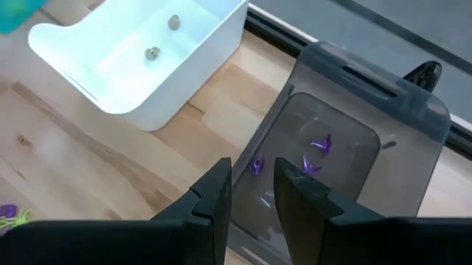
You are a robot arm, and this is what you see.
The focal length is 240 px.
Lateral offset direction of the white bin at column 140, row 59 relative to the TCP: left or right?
Left.
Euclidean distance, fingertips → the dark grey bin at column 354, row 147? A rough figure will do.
20 centimetres.
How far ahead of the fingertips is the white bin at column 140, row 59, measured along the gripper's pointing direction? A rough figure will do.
22 centimetres.
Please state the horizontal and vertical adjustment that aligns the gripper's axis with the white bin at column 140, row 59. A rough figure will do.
Left 13 centimetres and up 3 centimetres.
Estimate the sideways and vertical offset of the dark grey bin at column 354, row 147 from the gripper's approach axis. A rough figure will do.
Right 12 centimetres and down 6 centimetres.
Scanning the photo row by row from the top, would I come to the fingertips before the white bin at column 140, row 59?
No.
